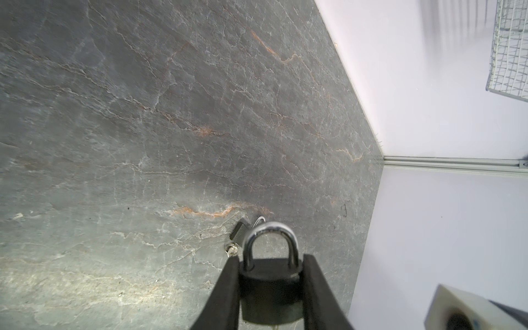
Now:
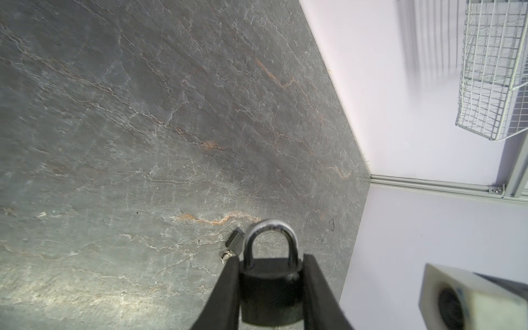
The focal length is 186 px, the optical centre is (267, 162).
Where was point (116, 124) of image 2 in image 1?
[94, 111]
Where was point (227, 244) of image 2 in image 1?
[231, 237]
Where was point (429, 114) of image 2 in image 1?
[451, 83]
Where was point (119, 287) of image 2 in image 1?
[115, 288]
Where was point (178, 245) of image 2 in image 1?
[178, 240]
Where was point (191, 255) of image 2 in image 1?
[193, 250]
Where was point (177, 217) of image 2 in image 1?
[174, 211]
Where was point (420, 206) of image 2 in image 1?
[439, 186]
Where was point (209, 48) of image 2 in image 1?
[196, 20]
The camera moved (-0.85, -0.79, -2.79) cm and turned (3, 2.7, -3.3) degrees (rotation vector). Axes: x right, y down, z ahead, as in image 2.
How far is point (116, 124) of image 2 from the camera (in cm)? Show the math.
Same point in image 1: (94, 111)
Lens distortion: small
With the camera's turn undone = (94, 111) rotated by (-3, -2.7, 3.3) degrees = (83, 109)
Shift in x = 83 - 116 = -33 px
Pixels from centre = 83 - 267 = -184 px
Depth = (focal length × move right - pixels from centre × move ahead) / shift = (186 × (-0.85) - (-184) × (-2.79)) / (-33) = (-158.1 - 513.36) / (-33) = -671.46 / (-33) = 20.3 cm
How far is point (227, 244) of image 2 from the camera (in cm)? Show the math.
Same point in image 1: (231, 237)
Lens distortion: small, but non-square pixels can throw off triangulation
Estimated depth ≈ 29.9 cm
